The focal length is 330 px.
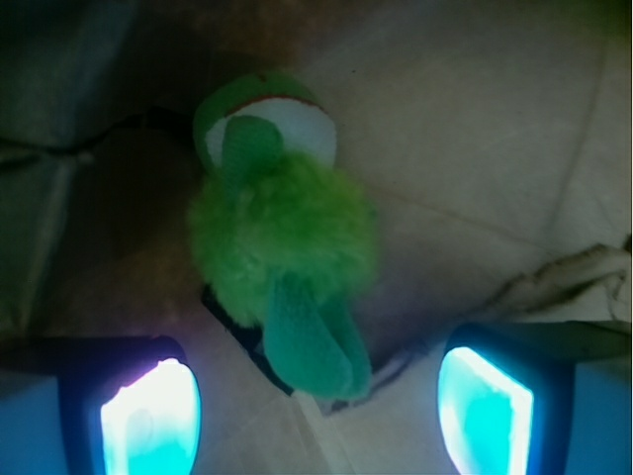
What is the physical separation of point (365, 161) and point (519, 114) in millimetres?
43

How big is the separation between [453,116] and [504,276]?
0.046 meters

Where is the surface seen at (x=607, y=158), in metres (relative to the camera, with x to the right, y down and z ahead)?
(0.081, -0.022, 0.077)

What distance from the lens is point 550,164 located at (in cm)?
8.2

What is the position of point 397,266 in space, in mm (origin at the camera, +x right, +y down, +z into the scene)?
(27, 7, 92)

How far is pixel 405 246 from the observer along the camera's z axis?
92mm

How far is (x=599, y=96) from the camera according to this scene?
7.7cm

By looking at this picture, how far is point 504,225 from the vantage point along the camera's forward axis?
86 millimetres

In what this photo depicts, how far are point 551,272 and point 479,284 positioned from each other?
0.062 feet

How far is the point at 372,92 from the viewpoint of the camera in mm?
92

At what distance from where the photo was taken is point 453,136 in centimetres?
8.8

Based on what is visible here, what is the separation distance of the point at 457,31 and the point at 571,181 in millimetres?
51

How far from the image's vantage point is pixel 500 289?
0.086 meters

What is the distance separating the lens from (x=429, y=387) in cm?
9.2

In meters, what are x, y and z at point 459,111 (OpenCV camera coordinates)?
(0.044, -0.036, 0.087)

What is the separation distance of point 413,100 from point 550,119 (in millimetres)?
37

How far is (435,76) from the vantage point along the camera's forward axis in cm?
8.8
